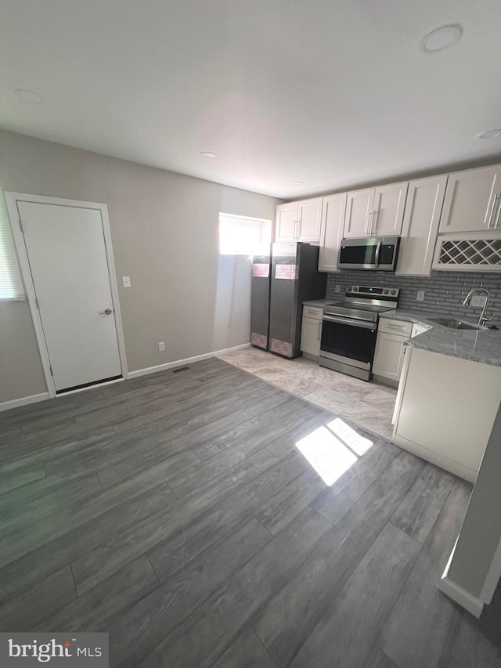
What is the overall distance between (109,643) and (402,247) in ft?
13.1

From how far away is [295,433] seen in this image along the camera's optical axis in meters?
2.35

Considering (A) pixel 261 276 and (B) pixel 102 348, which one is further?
(A) pixel 261 276

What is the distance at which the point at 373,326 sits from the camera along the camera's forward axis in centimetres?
322

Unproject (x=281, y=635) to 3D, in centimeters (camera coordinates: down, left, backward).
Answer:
(127, -13, -107)

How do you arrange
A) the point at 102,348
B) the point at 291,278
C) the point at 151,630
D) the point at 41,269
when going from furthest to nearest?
the point at 291,278
the point at 102,348
the point at 41,269
the point at 151,630

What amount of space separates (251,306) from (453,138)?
3167 millimetres

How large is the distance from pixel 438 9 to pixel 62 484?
330 cm

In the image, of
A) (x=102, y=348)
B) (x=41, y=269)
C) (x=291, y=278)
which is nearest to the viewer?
(x=41, y=269)

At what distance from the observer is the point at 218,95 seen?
170 centimetres

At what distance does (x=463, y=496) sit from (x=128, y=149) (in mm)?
4127

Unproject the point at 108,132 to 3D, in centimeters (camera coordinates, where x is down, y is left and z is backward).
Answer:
(-177, 125, -223)

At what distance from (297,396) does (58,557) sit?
7.67 feet

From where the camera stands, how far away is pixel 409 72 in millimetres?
1423

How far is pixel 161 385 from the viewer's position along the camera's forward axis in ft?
10.6

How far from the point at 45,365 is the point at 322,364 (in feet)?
11.6

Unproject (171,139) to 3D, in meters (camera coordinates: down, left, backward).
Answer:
(-1.78, 0.72, -2.32)

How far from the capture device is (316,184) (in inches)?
141

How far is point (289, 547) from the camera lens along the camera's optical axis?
4.62 feet

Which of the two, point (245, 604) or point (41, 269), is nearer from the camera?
point (245, 604)

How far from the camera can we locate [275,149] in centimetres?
248

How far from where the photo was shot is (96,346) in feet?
10.2
